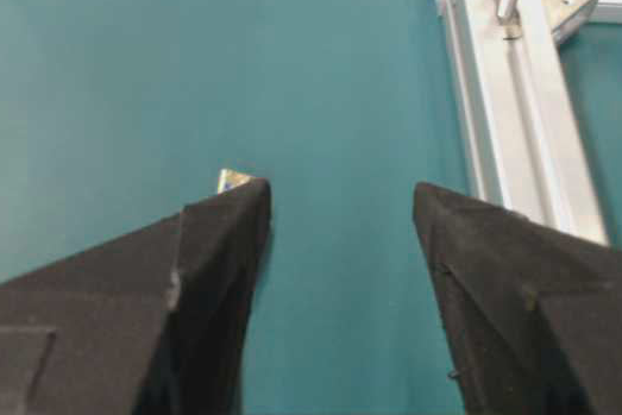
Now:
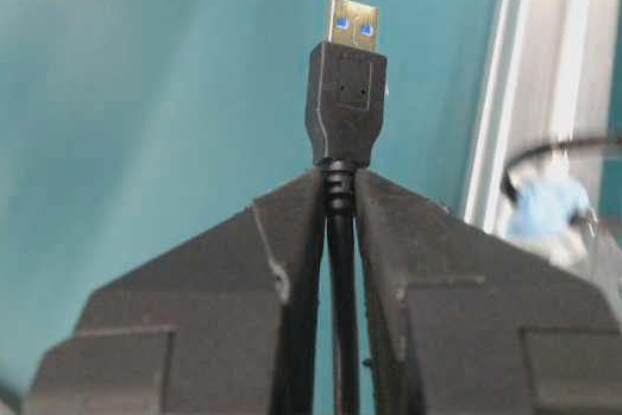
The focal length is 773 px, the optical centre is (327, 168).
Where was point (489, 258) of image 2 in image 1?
on the gripper
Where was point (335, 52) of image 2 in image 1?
moved
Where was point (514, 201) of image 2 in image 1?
out of view
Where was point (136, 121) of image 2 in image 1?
out of view
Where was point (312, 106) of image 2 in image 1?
moved
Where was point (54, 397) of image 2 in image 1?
on the gripper
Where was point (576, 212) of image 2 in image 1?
out of view
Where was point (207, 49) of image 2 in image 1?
out of view
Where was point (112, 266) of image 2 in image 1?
out of view
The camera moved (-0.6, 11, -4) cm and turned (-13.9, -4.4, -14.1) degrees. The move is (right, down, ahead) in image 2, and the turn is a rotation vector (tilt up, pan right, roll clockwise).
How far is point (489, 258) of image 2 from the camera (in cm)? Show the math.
Same point in image 1: it moves with the camera, so can't triangulate
Estimated depth ≈ 9.2 cm
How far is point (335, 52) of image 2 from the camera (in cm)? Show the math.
Same point in image 1: it moved, so can't triangulate
Estimated depth ≈ 16.4 cm
